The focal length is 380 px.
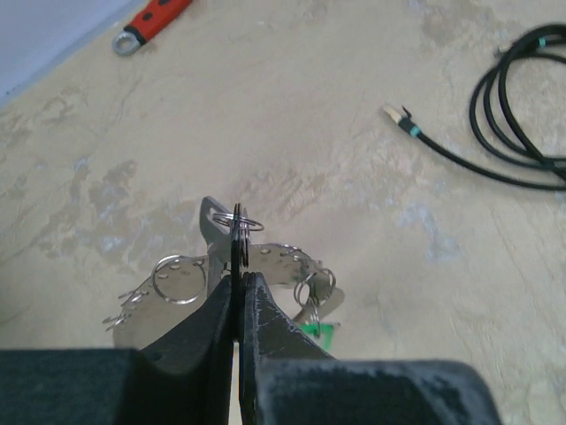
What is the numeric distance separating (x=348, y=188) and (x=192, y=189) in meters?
0.15

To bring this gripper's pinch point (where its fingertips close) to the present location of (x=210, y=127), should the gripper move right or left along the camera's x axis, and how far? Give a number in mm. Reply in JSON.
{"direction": "left", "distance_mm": 62}

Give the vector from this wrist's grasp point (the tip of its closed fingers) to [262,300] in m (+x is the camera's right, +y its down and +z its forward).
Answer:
(0.009, 0.002, -0.030)

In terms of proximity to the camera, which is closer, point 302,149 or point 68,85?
point 302,149

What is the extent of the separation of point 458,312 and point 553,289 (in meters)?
0.08

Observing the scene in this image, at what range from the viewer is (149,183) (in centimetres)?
37.9

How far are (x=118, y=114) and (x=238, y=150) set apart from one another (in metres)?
0.15

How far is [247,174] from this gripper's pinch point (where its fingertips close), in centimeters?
23.5

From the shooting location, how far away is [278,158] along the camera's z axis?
37.6 cm

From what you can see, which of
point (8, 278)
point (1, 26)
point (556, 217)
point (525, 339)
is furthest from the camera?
point (1, 26)

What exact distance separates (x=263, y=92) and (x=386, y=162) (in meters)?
0.15

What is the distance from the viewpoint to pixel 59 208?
1.241 ft

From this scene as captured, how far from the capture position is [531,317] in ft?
1.01

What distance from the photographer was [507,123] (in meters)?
0.37

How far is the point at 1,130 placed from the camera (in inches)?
16.60

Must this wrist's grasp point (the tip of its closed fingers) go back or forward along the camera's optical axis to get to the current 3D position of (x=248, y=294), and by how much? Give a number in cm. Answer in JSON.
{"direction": "back", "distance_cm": 2.3}

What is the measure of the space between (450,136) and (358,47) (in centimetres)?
14.0

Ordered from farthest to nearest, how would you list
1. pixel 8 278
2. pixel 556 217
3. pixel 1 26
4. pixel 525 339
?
1. pixel 1 26
2. pixel 8 278
3. pixel 556 217
4. pixel 525 339

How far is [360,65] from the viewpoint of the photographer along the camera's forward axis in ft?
1.33

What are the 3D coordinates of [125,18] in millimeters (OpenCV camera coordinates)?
(-201, -246, 471)

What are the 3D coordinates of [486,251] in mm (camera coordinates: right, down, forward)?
(172, 33, 328)

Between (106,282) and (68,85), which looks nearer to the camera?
(106,282)

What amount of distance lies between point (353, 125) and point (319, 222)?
108mm

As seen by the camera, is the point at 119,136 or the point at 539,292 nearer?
the point at 539,292

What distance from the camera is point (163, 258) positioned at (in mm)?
350

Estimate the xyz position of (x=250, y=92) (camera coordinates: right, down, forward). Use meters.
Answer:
(-0.035, -0.128, 0.407)

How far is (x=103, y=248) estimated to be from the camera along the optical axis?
0.36 m
